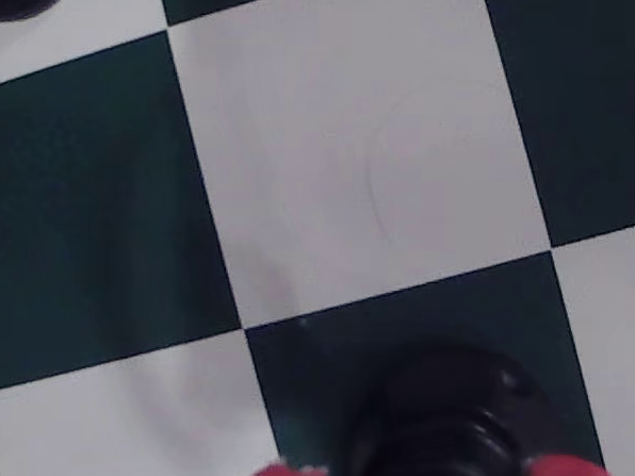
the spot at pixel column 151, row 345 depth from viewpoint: 6 inches.
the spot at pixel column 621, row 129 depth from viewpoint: 6 inches.
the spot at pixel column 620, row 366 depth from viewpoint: 6 inches.
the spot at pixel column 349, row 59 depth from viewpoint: 6 inches.
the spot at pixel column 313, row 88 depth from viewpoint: 6 inches.
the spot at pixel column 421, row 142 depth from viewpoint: 6 inches.
